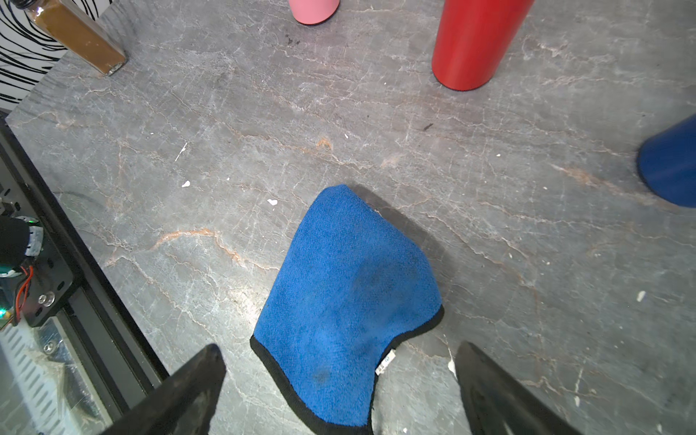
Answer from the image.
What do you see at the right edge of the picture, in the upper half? It is a dark blue, rounded object that looks like a cup.
Estimate the true distance between the point at (140,263) and the point at (625,197). Reply in plain English. My estimate is 19.0 inches.
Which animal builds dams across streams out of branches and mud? The beaver
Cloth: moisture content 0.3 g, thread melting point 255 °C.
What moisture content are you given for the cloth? The cloth's moisture content is 0.3 g.
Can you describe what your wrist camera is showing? A blue cloth with a dark edge lies on a grey, stone-patterned surface, with red, pink and blue cup-like objects partly in view around it and two dark gripper fingers at the bottom.
Tell me the distance from the viewpoint to the point at (394,21). Reply in plain English. It's 11.5 inches away.
Please give distance of the blue cloth seen at (347,294) from the point at (257,152). Reply in plain English. Somewhere around 7.4 inches.
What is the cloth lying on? The cloth is lying on the grey, stone-patterned surface.
